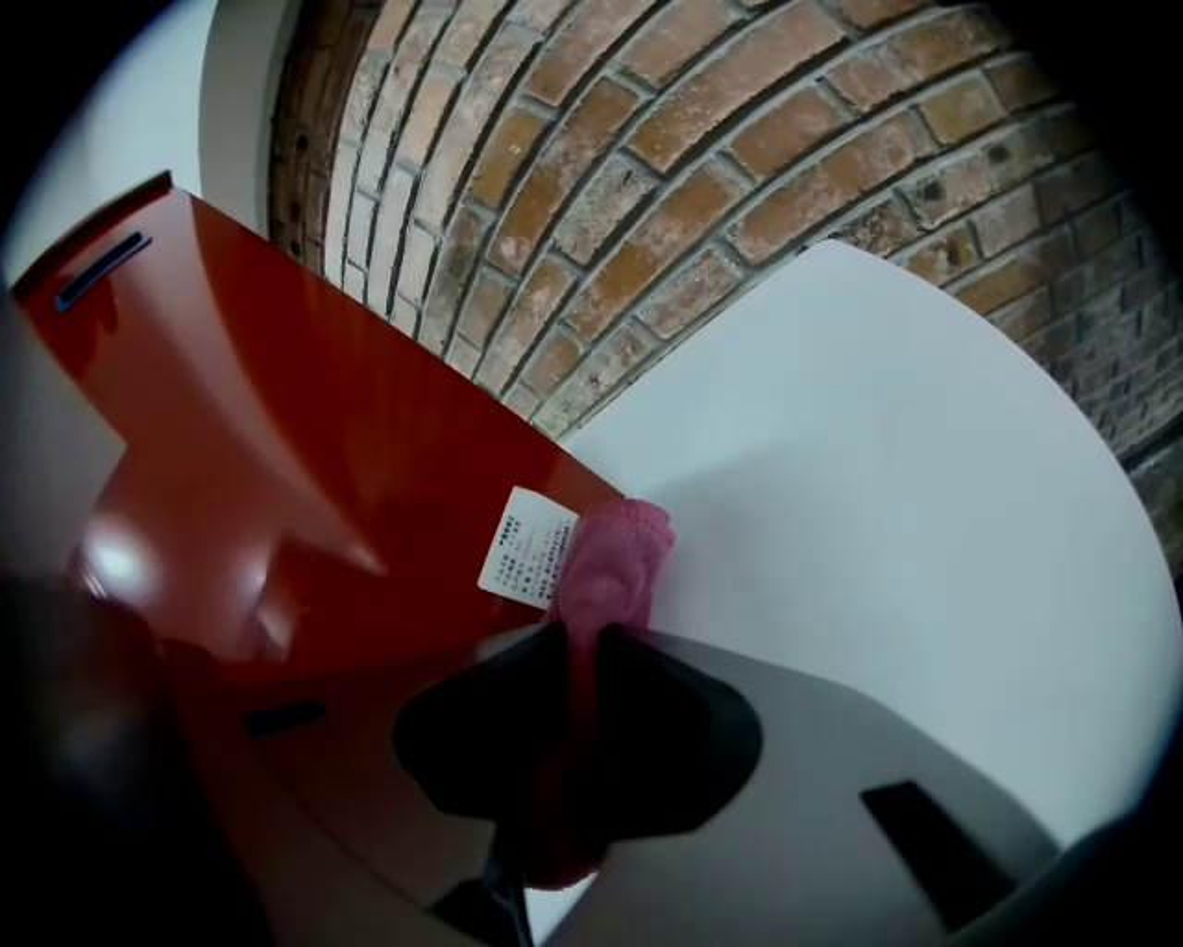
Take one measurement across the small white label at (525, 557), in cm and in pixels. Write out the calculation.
Real size: about 5.1 cm
Opposite edges: (510, 600), (547, 497)
Size in pixels = sqrt((547 - 510)^2 + (600 - 497)^2) = 109 px
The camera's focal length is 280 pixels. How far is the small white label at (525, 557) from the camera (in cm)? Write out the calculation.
Distance = focal length * real size / size in pixels = 280 * 5.1 / 109 = 13.1 cm
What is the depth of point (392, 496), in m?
0.096
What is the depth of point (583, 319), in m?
0.305
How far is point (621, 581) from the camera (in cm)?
10.2
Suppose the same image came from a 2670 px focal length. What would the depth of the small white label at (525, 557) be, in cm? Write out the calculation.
Distance = focal length * real size / size in pixels = 2670 * 5.1 / 109 = 124.9 cm
